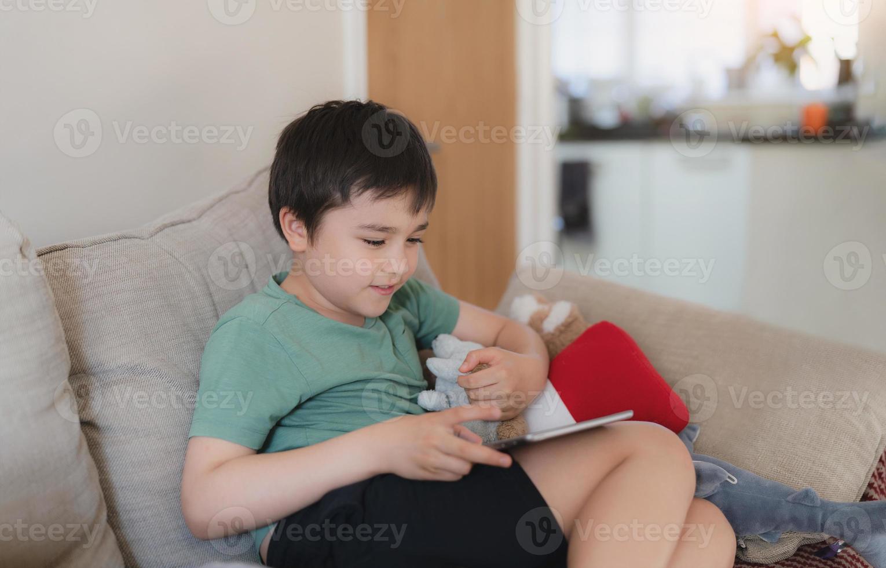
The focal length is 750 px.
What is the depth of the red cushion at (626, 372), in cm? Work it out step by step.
Opposite edges: (591, 325), (679, 433)
Actual size ≈ 20.4 cm
Size in pixels = √((679 - 591)² + (433 - 325)²) = 139 px
Distance = focal length · actual size / size in pixels = 750 · 20.4 / 139 = 110.1 cm
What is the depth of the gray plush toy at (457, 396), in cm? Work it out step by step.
Opposite edges: (425, 365), (525, 420)
Actual size ≈ 15.8 cm
Size in pixels = √((525 - 425)² + (420 - 365)²) = 114 px
Distance = focal length · actual size / size in pixels = 750 · 15.8 / 114 = 103.9 cm
